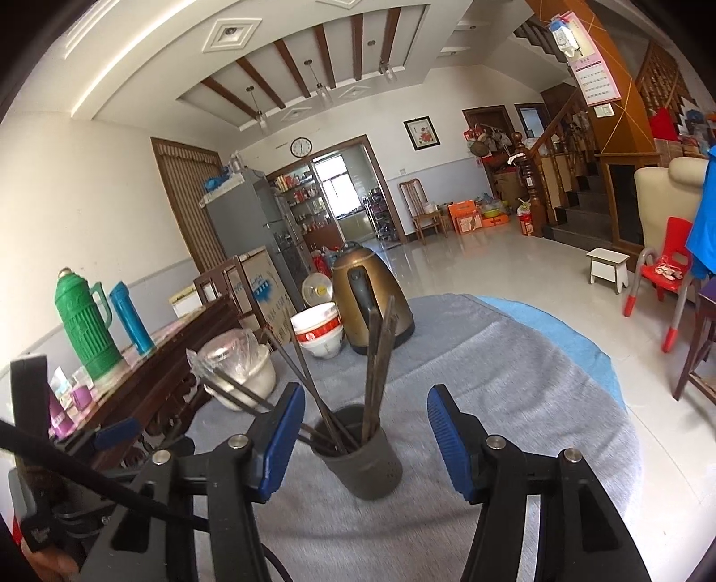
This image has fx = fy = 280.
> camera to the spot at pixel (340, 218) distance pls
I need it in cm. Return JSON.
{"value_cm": 471}
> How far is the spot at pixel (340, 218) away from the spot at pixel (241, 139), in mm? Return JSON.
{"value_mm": 2268}
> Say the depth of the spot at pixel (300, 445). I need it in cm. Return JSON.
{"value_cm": 41}
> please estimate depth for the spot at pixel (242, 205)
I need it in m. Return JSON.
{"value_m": 2.61}
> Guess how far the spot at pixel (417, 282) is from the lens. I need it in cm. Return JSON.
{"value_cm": 273}
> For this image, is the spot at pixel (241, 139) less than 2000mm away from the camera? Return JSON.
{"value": false}
